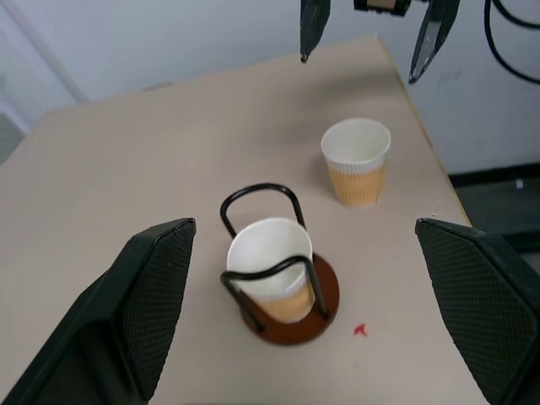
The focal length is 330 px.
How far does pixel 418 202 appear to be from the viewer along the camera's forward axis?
0.377 meters

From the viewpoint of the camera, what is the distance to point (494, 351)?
0.068 meters

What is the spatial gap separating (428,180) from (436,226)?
0.331 metres

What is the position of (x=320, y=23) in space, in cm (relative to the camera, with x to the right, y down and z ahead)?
(3.0, -11.2, 20.5)

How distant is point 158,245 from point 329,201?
0.346 meters

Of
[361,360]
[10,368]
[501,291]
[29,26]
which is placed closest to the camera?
[501,291]

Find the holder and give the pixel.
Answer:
(287, 307)

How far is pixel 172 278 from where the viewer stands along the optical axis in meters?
0.084

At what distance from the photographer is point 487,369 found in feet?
0.230

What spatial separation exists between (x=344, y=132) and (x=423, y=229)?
0.933 feet

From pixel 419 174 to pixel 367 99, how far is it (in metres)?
0.171

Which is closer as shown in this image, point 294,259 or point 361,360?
point 294,259

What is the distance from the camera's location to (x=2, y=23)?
782mm

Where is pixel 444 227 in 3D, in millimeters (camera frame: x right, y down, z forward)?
(47, 6, 89)

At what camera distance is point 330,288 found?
330mm

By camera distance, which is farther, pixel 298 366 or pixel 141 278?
pixel 298 366

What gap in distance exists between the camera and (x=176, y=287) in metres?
0.087

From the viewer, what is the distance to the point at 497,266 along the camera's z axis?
68 millimetres
